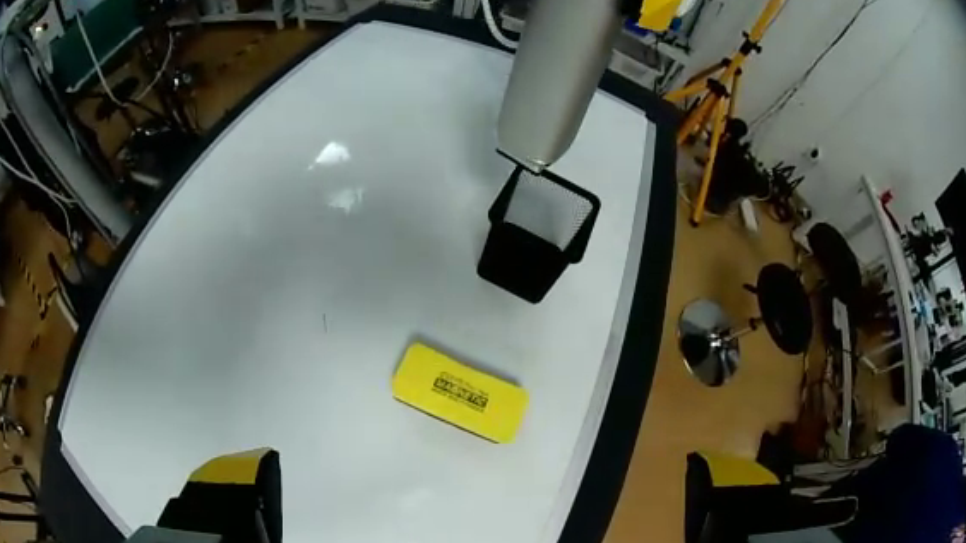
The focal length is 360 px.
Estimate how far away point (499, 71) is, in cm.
50.2
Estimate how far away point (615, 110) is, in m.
0.513
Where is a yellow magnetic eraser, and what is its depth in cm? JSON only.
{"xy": [458, 394], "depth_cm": 28.3}
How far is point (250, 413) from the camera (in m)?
0.269
